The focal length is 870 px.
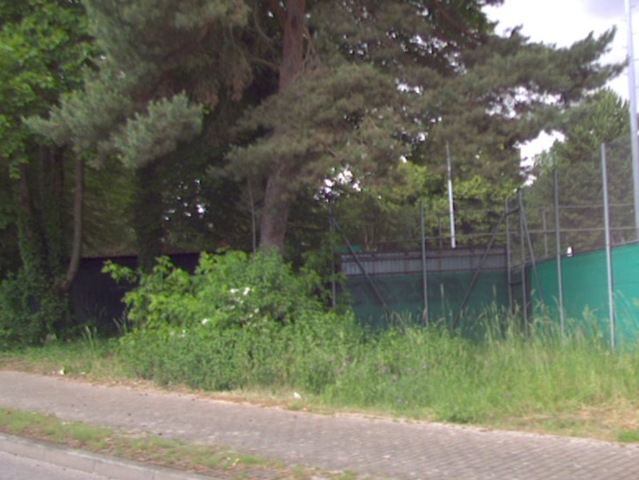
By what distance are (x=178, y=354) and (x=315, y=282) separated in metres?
3.58

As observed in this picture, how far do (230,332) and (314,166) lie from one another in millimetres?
3082

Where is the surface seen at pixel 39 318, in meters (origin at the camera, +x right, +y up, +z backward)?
(-6.84, -1.90, -22.09)

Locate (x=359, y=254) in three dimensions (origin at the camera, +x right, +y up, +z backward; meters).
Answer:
(1.11, -0.38, -23.21)

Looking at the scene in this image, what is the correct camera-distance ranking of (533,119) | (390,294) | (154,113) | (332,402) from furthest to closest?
(390,294)
(533,119)
(154,113)
(332,402)

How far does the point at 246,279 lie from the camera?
14.1 m

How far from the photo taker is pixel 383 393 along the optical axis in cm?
1057

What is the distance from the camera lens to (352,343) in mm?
13922

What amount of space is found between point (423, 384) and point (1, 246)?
706 inches

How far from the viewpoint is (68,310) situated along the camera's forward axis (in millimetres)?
23367

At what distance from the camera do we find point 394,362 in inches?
463

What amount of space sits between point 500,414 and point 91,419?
4835 mm

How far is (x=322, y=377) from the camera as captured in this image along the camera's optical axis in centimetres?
1164

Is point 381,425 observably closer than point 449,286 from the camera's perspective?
Yes

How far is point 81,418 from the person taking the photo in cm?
1058

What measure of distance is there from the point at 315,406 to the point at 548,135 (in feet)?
23.3

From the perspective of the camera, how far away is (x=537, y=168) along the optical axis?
49.3ft

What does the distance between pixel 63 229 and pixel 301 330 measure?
11.1 metres

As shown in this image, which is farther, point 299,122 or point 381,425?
point 299,122

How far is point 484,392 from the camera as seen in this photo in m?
10.3

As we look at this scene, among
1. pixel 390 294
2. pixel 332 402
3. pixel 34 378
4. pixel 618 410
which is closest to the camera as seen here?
pixel 618 410

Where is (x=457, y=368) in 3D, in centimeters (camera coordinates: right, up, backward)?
(182, -163, -1125)

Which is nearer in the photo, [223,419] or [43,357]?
[223,419]
